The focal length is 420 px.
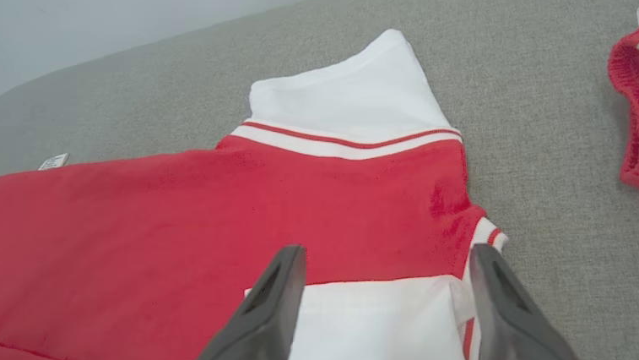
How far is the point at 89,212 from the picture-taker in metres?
0.331

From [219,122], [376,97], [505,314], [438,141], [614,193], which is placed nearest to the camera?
[505,314]

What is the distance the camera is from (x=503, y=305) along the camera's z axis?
7.5 cm

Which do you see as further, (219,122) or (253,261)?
(219,122)

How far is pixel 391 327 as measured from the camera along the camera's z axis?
17.6cm

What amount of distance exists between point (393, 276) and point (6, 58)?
88.0 cm

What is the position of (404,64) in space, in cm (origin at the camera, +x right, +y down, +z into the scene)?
(5.7, -7.7, 27.8)

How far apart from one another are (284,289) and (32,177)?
1.253ft

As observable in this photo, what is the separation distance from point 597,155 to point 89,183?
13.77 inches

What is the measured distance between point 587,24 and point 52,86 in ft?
1.808

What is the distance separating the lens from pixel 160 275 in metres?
0.267

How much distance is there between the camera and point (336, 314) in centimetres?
19.2

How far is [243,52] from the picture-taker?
15.25 inches

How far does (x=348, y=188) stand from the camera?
0.238m

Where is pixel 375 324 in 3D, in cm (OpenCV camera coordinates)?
(2.5, 6.5, 18.0)

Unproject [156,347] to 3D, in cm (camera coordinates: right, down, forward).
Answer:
(-8.8, 9.2, 23.8)

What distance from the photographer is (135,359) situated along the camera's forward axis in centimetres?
24.1

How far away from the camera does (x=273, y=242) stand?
24.3 centimetres

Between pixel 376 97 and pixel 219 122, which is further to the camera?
pixel 219 122

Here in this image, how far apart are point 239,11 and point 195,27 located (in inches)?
3.16

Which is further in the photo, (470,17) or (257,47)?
(257,47)

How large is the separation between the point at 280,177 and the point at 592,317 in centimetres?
18.6

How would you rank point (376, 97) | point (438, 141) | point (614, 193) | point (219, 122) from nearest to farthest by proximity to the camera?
point (614, 193)
point (438, 141)
point (376, 97)
point (219, 122)
